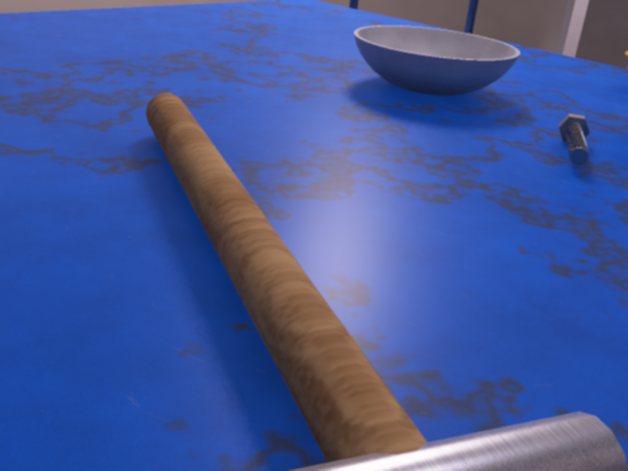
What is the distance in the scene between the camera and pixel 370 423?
7.03 inches

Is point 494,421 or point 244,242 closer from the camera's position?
point 494,421

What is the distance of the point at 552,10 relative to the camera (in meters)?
5.037

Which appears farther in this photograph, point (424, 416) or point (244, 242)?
point (244, 242)

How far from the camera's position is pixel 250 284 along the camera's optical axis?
0.247m

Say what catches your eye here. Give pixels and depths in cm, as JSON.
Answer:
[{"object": "bolt", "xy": [575, 137], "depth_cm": 47.1}]

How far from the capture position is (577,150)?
0.451 meters

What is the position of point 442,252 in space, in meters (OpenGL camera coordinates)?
(0.059, -0.008, -0.328)

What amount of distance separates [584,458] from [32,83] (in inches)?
18.40

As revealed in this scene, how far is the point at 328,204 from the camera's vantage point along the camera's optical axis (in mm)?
367

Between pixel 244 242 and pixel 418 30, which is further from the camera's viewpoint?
pixel 418 30

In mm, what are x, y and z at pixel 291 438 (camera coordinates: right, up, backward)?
(-6, -59, -207)

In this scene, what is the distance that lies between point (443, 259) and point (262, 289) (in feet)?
0.366

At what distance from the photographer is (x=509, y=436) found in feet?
0.581

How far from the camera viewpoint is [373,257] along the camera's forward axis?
1.041 ft

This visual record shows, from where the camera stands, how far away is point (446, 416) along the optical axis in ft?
0.731

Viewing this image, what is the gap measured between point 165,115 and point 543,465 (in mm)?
296
